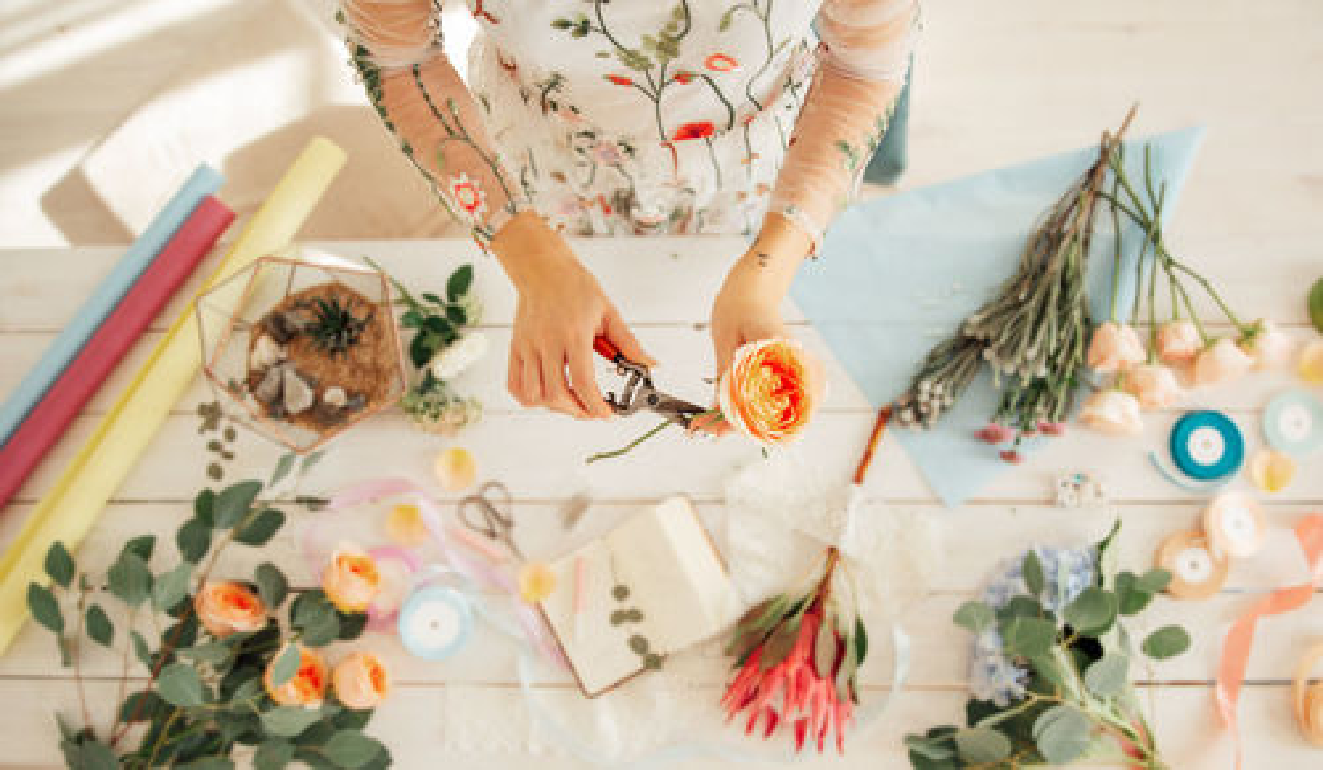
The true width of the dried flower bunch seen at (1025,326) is 0.109 meters.
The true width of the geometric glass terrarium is 0.194 meters.
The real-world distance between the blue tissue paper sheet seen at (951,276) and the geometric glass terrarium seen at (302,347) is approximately 0.647 meters.
